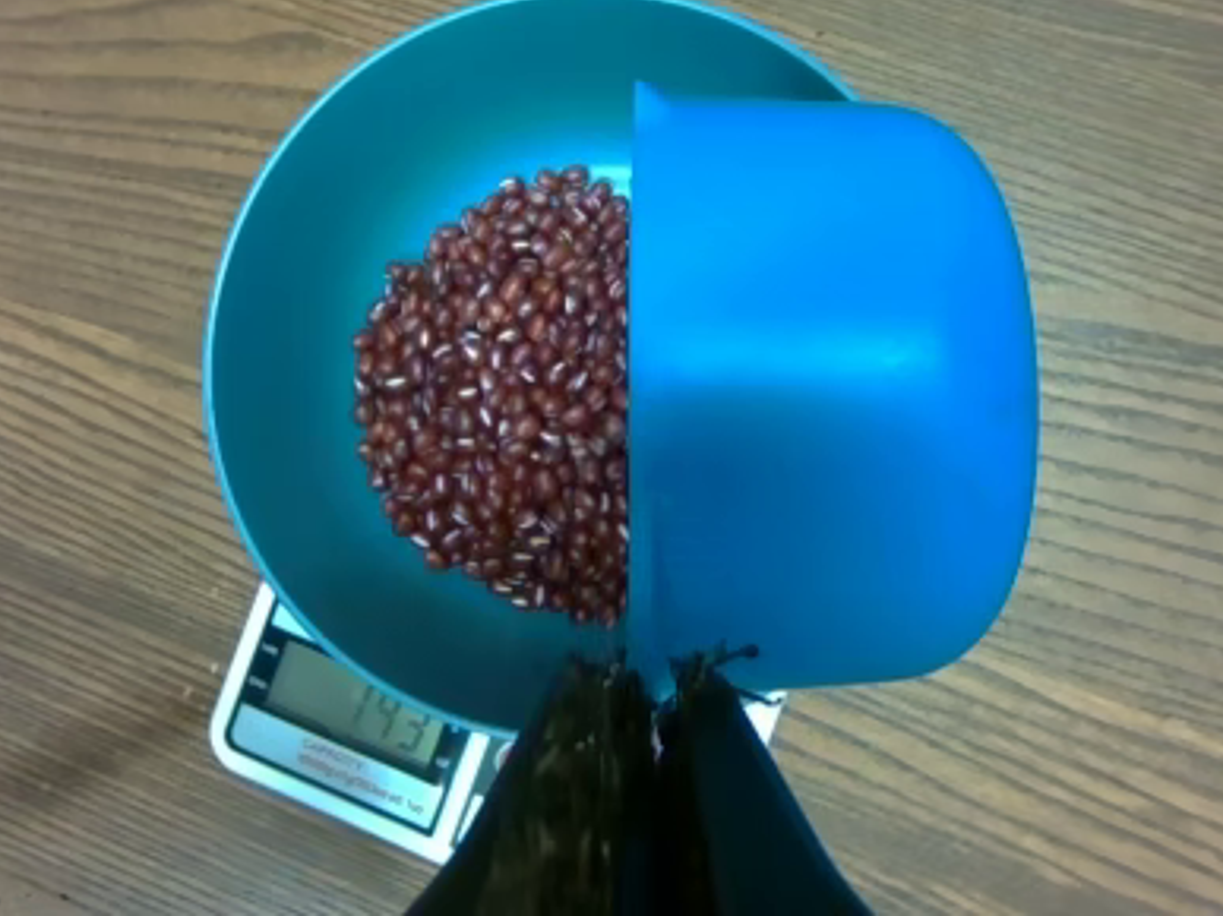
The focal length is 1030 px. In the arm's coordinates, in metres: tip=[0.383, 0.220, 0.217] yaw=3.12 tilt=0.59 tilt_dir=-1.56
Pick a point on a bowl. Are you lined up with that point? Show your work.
Bowl: pixel (491, 99)
Spot straight below the gripper: (682, 572)
Error right in the picture ≈ -0.050 m
Error up in the picture ≈ 0.123 m
Picture right, in the arm's axes = (cos(yaw), sin(yaw)) = (cos(3.12), sin(3.12)) = (-1.000, 0.022)
Picture up, in the arm's axes = (-sin(yaw), cos(yaw)) = (-0.022, -1.000)
Move = error right * picture right + error up * picture up = -0.050 * (-1.000, 0.022) + 0.123 * (-0.022, -1.000) = (0.047, -0.124) m
New position = tip + move = (0.383, 0.220) + (0.047, -0.124) = (0.430, 0.096) m
Length of the move = sqrt(0.047^2 + (-0.124)^2) = 0.133 m
Lined up (within 0.02 m)? 0.133 >= 0.02, so no
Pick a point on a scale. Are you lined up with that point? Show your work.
Scale: pixel (320, 740)
Spot straight below the gripper: (682, 572)
Error right in the picture ≈ -0.104 m
Error up in the picture ≈ -0.048 m
Picture right, in the arm's axes = (cos(yaw), sin(yaw)) = (cos(3.12), sin(3.12)) = (-1.000, 0.022)
Picture up, in the arm's axes = (-sin(yaw), cos(yaw)) = (-0.022, -1.000)
Move = error right * picture right + error up * picture up = -0.104 * (-1.000, 0.022) + (-0.048) * (-0.022, -1.000) = (0.105, 0.046) m
New position = tip + move = (0.383, 0.220) + (0.105, 0.046) = (0.488, 0.266) m
Length of the move = sqrt(0.105^2 + 0.046^2) = 0.115 m
Lined up (within 0.02 m)? 0.115 >= 0.02, so no
